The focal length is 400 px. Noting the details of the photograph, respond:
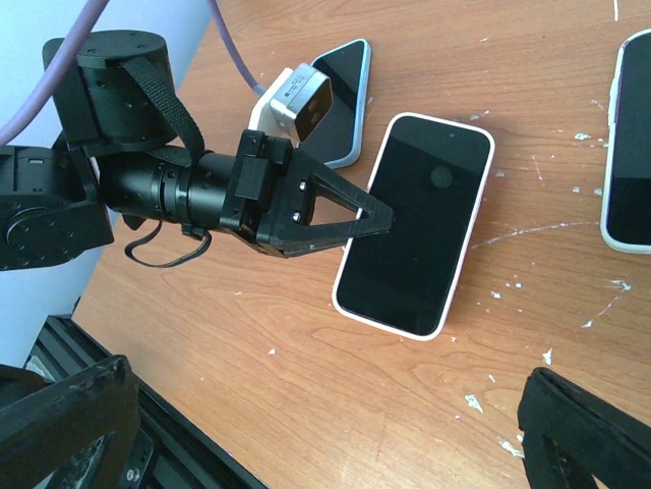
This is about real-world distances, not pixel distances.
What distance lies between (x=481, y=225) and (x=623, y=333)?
10.8 cm

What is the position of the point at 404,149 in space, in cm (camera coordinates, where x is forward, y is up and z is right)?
(28.0, 6.6, 5.6)

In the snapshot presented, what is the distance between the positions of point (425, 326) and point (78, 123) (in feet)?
0.792

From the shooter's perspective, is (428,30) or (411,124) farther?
(428,30)

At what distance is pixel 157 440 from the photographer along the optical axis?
1.309ft

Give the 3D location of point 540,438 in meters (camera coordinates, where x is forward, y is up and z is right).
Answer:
(0.085, -0.043, 0.047)

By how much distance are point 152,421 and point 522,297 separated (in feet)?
1.247

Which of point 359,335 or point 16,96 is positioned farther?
point 16,96

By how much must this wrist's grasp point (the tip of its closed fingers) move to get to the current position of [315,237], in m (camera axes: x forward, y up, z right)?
(0.159, 0.036, -0.007)

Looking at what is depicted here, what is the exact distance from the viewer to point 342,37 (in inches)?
18.22

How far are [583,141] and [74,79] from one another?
1.039 ft

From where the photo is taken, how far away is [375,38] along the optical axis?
42.7 centimetres

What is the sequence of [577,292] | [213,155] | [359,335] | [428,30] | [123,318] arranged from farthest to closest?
[123,318], [428,30], [359,335], [213,155], [577,292]

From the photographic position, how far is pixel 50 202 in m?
0.231

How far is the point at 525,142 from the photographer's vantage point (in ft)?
0.957

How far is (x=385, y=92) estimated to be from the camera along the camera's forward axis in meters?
0.392

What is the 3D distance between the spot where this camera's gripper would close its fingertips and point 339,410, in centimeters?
22.9

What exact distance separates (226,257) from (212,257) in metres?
0.026

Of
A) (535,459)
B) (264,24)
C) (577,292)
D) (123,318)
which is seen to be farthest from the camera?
(264,24)

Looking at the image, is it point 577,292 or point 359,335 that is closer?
point 577,292

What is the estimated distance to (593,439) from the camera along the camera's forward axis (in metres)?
0.069

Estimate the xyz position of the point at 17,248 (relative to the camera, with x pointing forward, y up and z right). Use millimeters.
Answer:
(236, -3, -184)

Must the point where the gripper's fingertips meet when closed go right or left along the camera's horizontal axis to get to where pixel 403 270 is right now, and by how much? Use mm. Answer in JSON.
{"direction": "right", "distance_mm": 51}

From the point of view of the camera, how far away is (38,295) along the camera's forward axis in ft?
2.118

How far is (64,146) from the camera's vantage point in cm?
26.1

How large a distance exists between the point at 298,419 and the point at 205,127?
42.7 centimetres

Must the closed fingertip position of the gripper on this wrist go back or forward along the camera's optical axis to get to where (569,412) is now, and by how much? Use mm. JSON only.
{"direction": "back", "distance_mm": 20}
